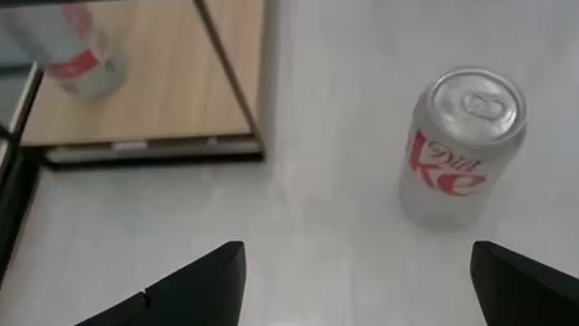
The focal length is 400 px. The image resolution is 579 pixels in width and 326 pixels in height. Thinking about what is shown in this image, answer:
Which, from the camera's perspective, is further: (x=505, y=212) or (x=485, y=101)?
(x=505, y=212)

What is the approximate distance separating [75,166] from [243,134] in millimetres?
177

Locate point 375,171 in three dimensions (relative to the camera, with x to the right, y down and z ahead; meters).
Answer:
(0.076, 0.008, 0.351)

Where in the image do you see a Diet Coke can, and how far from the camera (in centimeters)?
(460, 149), 21.7 centimeters

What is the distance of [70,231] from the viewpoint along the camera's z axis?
0.360 meters

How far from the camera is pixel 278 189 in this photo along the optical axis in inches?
13.97

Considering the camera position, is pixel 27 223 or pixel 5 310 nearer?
pixel 5 310

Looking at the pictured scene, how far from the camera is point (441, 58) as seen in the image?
402 millimetres

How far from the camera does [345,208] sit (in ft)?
1.107

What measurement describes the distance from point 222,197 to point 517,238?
0.813ft

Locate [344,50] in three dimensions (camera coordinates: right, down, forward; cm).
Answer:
(5.8, -11.7, 42.4)

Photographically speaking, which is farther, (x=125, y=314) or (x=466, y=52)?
(x=466, y=52)

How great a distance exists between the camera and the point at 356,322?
0.292 m

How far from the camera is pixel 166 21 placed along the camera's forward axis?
1.320 ft

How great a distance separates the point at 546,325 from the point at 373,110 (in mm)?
323

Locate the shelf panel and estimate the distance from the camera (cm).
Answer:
(145,48), 38.6 cm

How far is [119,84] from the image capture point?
36.6cm

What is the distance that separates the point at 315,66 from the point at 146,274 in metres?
0.253

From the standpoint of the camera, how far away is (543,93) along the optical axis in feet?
1.189
